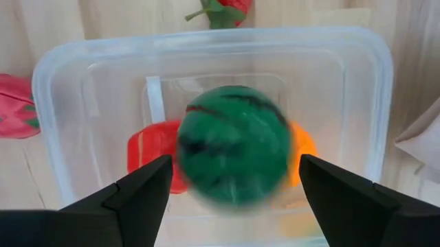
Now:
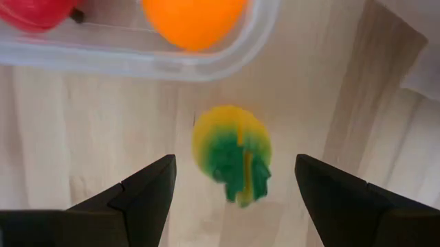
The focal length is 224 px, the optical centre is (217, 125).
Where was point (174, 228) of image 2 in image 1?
out of view
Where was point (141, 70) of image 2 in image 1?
hidden
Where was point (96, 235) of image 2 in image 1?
on the gripper
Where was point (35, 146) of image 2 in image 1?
out of view
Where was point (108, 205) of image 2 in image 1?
on the gripper
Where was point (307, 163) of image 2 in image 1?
on the gripper
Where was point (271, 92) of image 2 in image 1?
hidden
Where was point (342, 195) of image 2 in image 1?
on the gripper
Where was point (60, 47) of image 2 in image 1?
hidden
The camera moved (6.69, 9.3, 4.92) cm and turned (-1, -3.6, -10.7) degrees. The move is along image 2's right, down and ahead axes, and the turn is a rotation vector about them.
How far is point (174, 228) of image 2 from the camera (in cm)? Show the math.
Match in image 1: out of view, so can't triangulate
Estimated depth ≈ 19.3 cm
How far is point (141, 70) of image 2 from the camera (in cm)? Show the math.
Match in image 1: hidden, so can't triangulate
Estimated depth ≈ 16.1 cm
